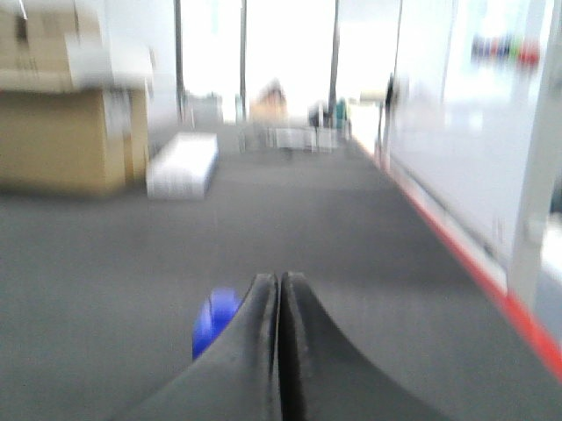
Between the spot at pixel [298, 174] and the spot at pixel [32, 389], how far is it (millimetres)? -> 1142mm
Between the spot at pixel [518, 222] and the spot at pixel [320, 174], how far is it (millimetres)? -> 856mm
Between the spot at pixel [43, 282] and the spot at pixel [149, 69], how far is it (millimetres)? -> 644mm
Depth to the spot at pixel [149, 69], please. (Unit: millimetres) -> 1078mm
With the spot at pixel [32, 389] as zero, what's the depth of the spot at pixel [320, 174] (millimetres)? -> 1083mm
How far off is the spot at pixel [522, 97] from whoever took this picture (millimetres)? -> 693mm
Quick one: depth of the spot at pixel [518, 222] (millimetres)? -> 656mm
